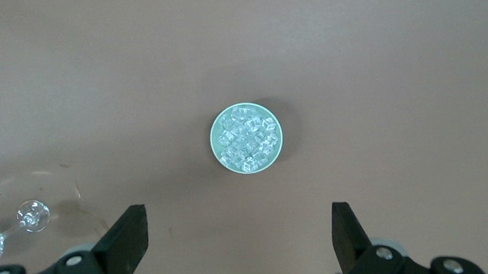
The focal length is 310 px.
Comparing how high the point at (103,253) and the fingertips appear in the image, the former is lower.
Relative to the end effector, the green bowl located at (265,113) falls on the right.
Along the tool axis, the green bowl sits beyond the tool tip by 0.422 m.
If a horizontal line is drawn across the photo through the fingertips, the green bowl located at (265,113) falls above it.
